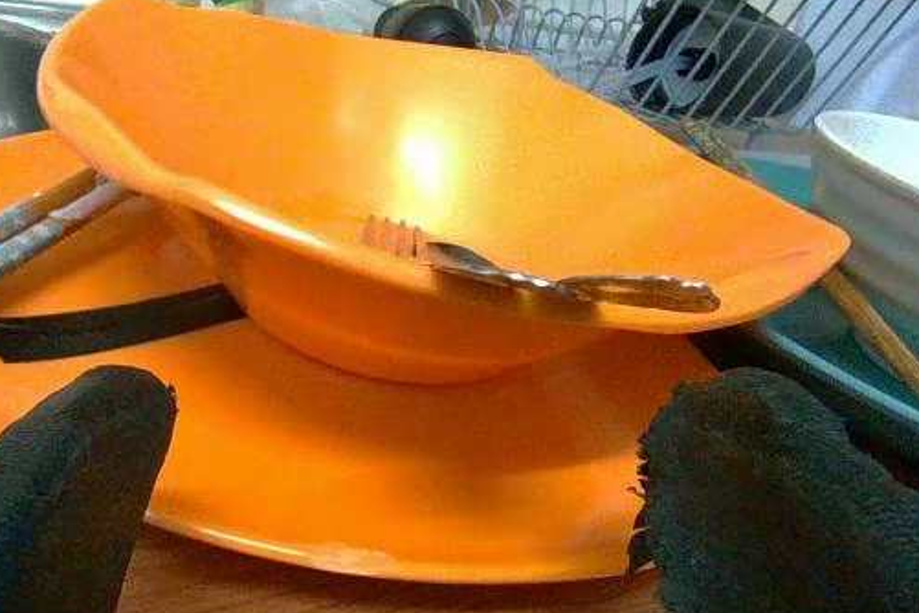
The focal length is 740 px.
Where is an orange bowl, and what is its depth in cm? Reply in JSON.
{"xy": [276, 133], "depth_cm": 24.4}
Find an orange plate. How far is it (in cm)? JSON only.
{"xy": [309, 463], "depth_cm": 15.3}
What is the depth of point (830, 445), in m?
0.074
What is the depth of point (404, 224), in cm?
25.0
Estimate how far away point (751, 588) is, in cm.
7.7
